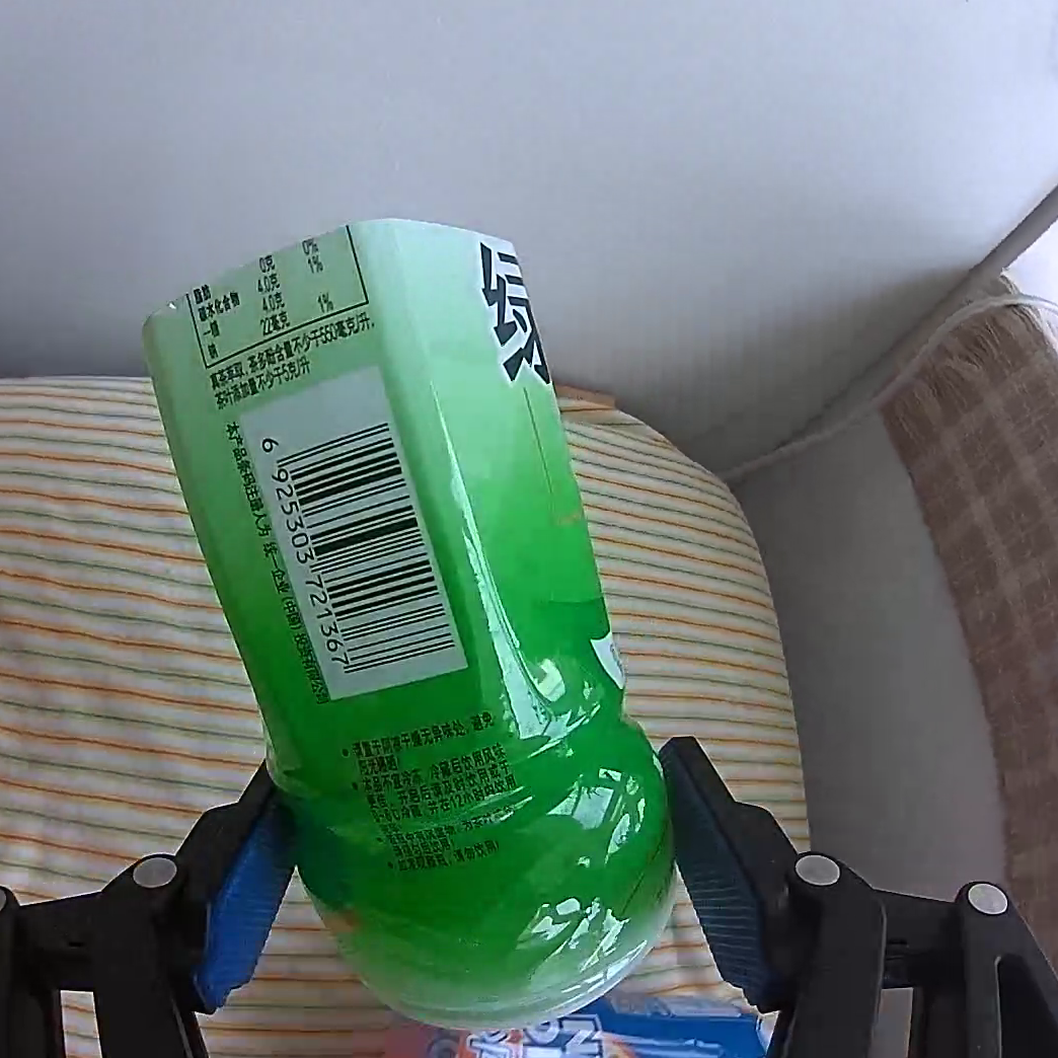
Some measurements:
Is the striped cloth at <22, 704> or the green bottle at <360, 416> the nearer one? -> the green bottle
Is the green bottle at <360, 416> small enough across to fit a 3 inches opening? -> yes
